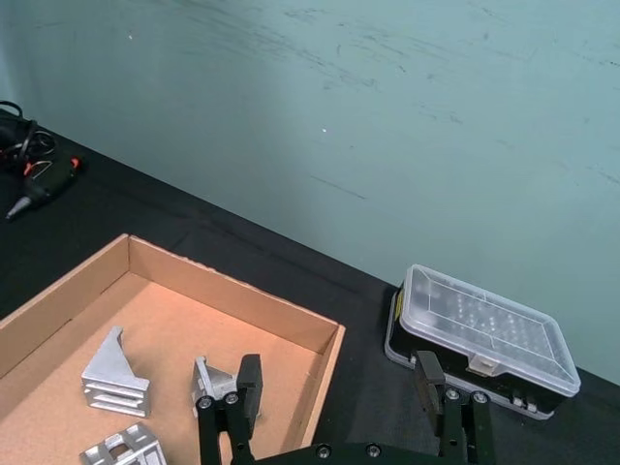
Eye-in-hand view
I'd like to know which is nearer the camera: point (574, 90) or point (386, 157).
Point (574, 90)
I'd like to know which is nearer the camera: point (105, 383) or point (359, 367).
Point (105, 383)
I'd like to know which is nearer the camera: point (63, 396) or point (377, 35).
Point (63, 396)
What depth does the camera see point (410, 445) at? [centimetres]
Roughly 28.4 cm
What's the length of the vector from point (410, 445) to point (377, 35)? [centimetres]
Roughly 52.9 cm
